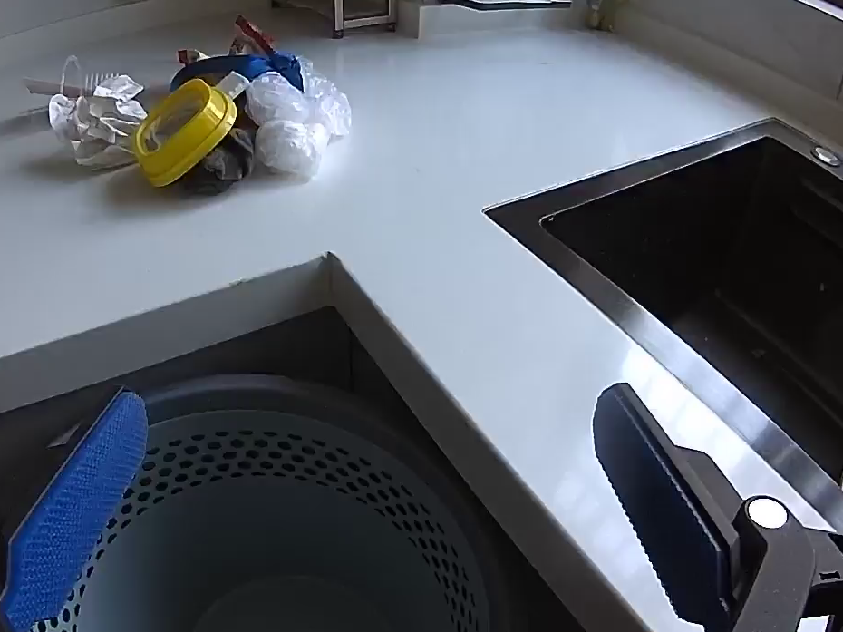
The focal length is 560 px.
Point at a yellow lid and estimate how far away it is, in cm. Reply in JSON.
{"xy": [193, 119], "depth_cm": 30.4}
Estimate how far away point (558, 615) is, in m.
0.194
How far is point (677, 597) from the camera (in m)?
0.067
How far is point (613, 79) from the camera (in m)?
0.537
